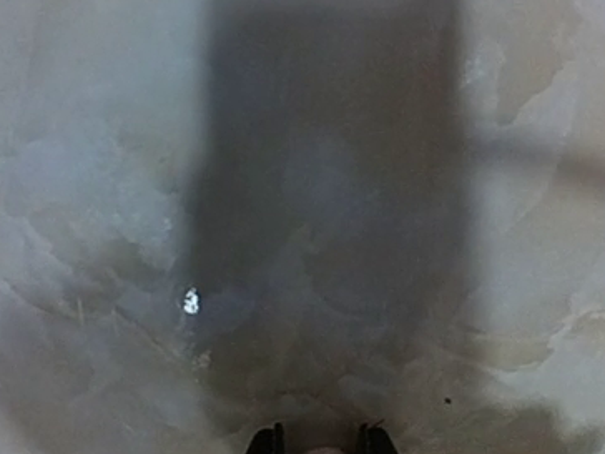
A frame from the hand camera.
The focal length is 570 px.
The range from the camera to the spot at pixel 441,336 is 9 centimetres.
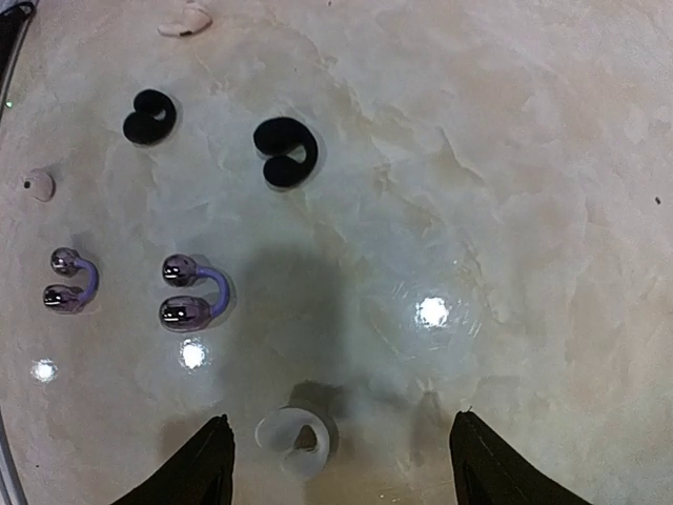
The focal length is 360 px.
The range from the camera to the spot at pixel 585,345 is 11 centimetres.
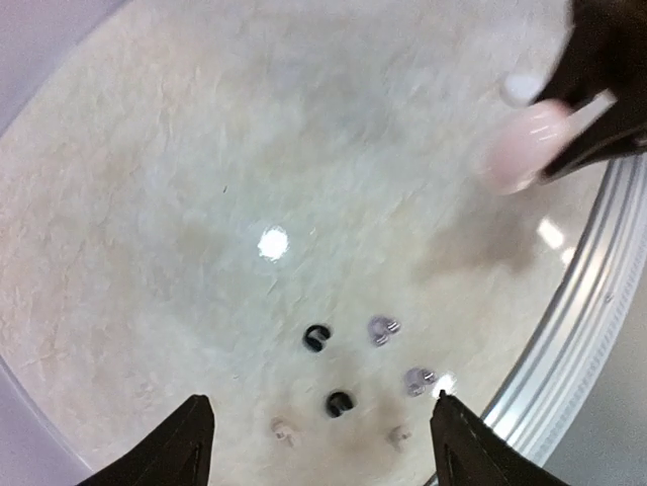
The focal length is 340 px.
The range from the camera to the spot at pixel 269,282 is 32 centimetres.
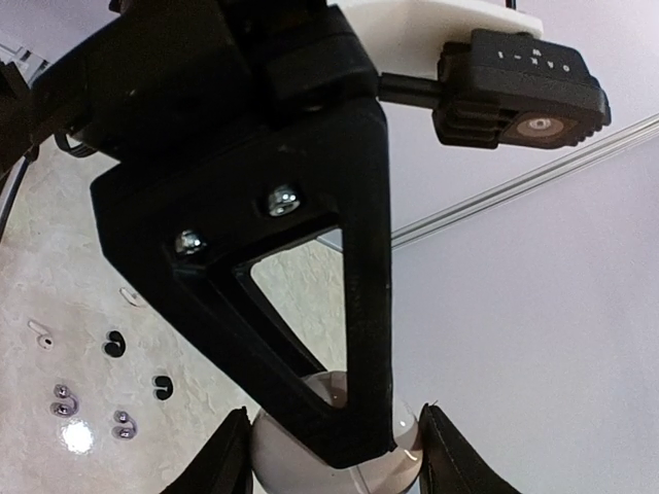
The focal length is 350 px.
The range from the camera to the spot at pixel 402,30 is 8 centimetres.
